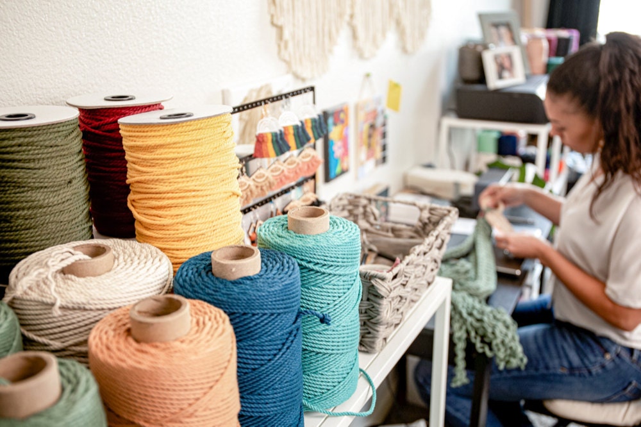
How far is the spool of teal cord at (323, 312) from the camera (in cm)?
74.6
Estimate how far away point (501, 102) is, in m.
2.305
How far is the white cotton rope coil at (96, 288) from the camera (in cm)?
57.9
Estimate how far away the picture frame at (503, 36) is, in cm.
247.5
